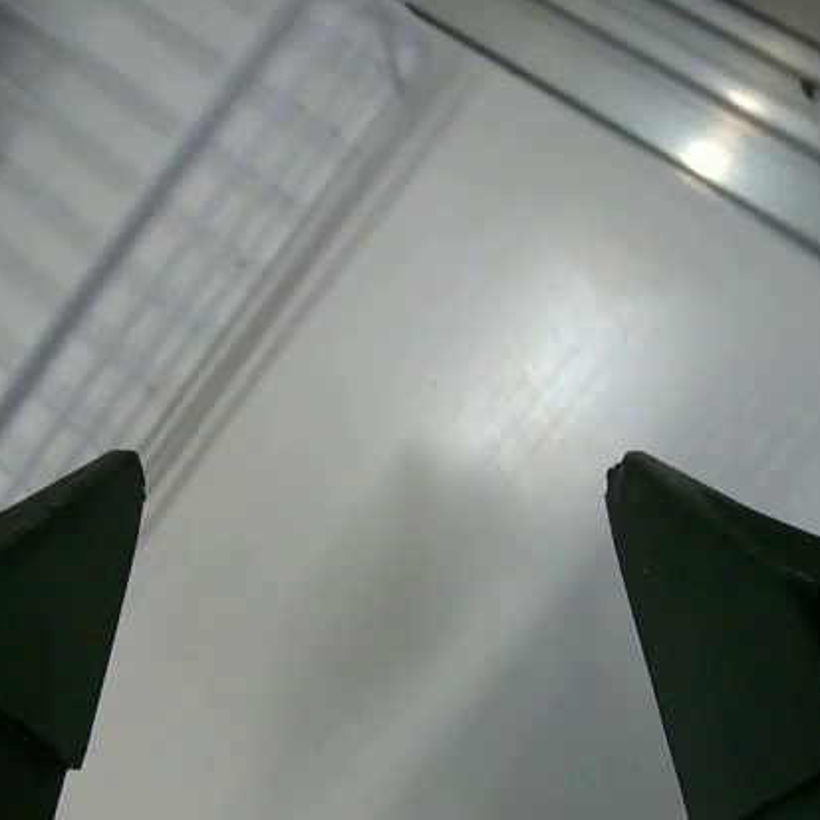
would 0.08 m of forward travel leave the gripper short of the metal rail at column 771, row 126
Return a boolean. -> true
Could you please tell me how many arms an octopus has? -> An octopus has eight arms.
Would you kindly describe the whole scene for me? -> A smooth, glossy, pale surface fills most of the view, with soft reflections and shadows on it. A light-coloured wire rack is at the upper left, and shiny metallic strips run across the upper right corner. Two dark gripper fingers reach in from the lower left and lower right.
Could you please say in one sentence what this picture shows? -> It shows a close view of a smooth, pale, shiny surface between two dark gripper fingers, with a wire rack at the upper left.
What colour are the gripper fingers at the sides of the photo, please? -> Black, or very dark green
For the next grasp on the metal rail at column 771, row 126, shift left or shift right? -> right
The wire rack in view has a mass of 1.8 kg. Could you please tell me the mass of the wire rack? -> 1.8 kg
